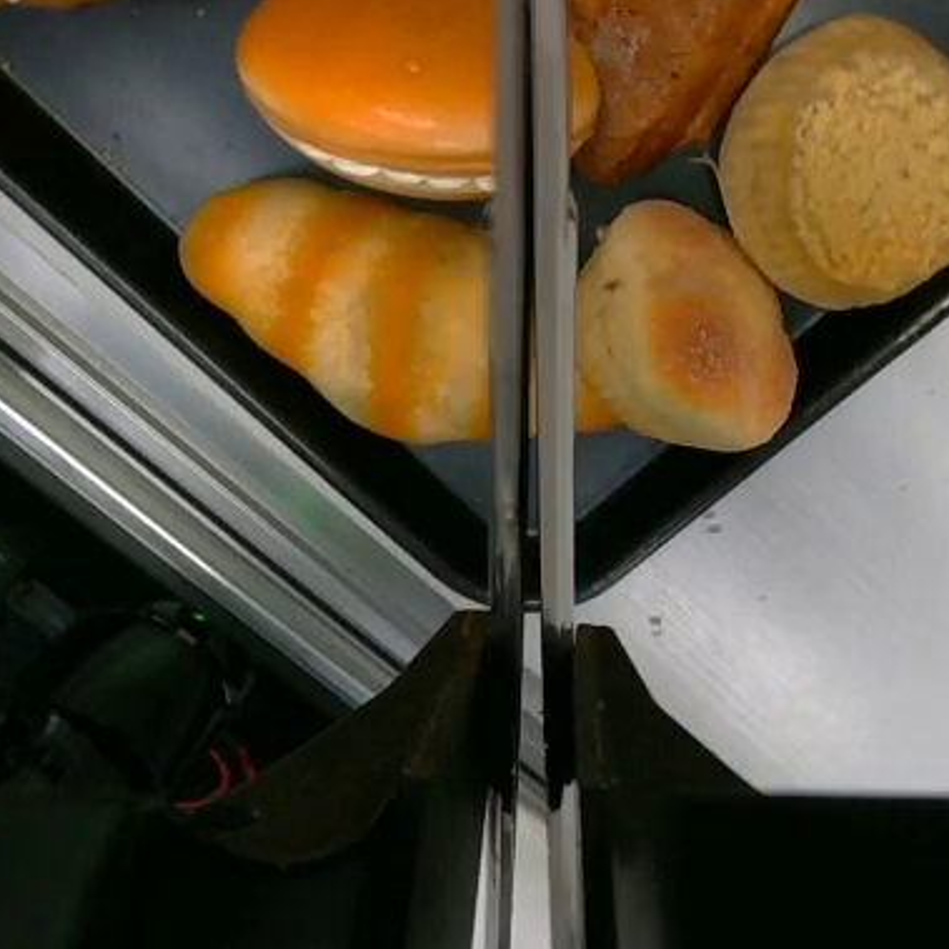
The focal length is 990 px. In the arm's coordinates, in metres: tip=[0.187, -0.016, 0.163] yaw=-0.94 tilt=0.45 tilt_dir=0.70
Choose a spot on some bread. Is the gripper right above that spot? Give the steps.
Bread: pixel (857, 181)
Going straight down, the gripper lands at: (566, 398)
Offset right in the picture ≈ 0.067 m
Offset up in the picture ≈ 0.055 m
Picture right, in the arm's axes = (cos(yaw), sin(yaw)) = (cos(-0.94), sin(-0.94)) = (0.590, -0.808)
Picture up, in the arm's axes = (-sin(yaw), cos(yaw)) = (0.808, 0.590)
Move = offset right * picture right + offset up * picture up = 0.067 * (0.590, -0.808) + 0.055 * (0.808, 0.590) = (0.084, -0.022) m
Goal = tip + move = (0.187, -0.016) + (0.084, -0.022) = (0.271, -0.038) m
Length of the move = sqrt(0.084^2 + (-0.022)^2) = 0.087 m
Lined up (within 0.02 m)? 0.087 >= 0.02, so no
